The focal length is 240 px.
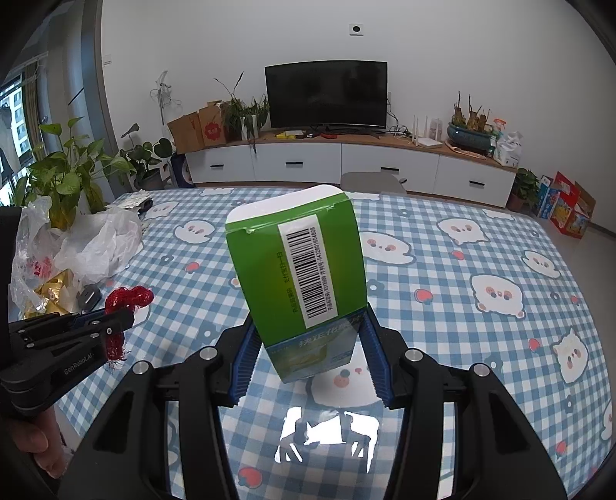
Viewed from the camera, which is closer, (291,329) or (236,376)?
(236,376)

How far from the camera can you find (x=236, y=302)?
29.2 cm

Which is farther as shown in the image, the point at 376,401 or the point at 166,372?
the point at 376,401

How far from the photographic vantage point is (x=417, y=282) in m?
0.302

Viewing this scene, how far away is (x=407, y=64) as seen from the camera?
0.995 m

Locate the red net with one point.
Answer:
(127, 298)

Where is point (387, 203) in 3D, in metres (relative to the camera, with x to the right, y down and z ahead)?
(0.150, -0.096, 0.462)

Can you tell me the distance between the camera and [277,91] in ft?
3.968

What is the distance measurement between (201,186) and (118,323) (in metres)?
1.759

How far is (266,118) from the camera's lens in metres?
1.353

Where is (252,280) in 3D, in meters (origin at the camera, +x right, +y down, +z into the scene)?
(-0.021, 0.010, 0.078)

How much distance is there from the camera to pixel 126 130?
1.343 meters

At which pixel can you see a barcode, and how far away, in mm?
[297, 269], 82 mm

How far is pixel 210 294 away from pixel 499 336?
1.280 feet

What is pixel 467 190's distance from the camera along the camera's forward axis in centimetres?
122.4

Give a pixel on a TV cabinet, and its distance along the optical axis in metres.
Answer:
(347, 162), 1.309 metres

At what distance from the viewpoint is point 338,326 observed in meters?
0.098

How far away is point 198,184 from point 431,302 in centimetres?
182.0

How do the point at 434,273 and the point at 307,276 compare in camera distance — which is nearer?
the point at 307,276

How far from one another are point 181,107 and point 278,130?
3.016ft
